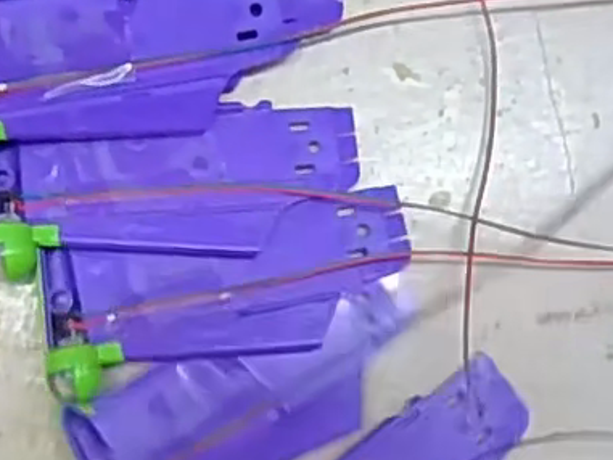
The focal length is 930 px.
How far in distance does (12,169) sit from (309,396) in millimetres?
90

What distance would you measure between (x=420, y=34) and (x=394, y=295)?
0.225 ft

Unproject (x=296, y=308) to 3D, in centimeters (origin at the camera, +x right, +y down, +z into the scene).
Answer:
(-0.2, 1.9, 22.7)

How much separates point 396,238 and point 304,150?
0.032 metres

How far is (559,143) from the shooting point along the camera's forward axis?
0.249m

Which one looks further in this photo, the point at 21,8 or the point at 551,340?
the point at 551,340

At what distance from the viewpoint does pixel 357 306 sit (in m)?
0.231

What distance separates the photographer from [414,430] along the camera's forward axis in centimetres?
23.2

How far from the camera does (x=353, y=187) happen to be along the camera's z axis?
0.237 metres

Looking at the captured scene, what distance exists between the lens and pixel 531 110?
9.79 inches

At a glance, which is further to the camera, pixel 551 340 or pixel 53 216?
pixel 551 340

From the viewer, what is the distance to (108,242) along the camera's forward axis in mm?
219

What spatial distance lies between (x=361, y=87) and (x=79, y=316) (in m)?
0.092

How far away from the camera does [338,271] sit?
230mm

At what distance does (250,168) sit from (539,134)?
7.8 centimetres

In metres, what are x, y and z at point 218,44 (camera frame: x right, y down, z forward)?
(-0.022, -0.045, 0.227)

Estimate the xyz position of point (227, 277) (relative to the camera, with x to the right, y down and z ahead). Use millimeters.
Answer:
(-19, 11, 224)

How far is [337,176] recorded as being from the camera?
233mm

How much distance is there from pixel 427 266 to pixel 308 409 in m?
0.047

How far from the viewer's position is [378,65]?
0.243m

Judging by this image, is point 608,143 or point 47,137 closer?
point 47,137
